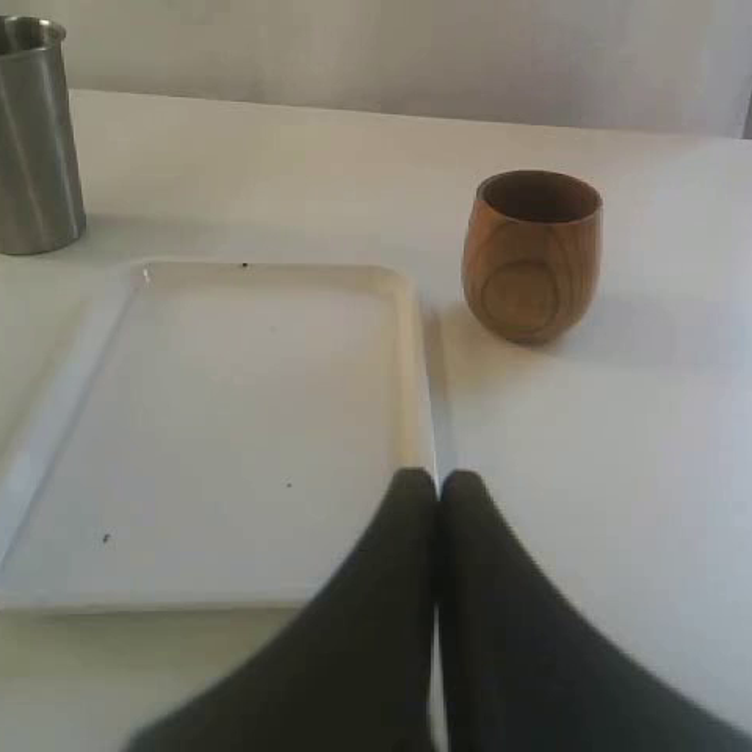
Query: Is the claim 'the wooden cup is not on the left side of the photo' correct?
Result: yes
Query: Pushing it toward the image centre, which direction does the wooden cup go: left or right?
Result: left
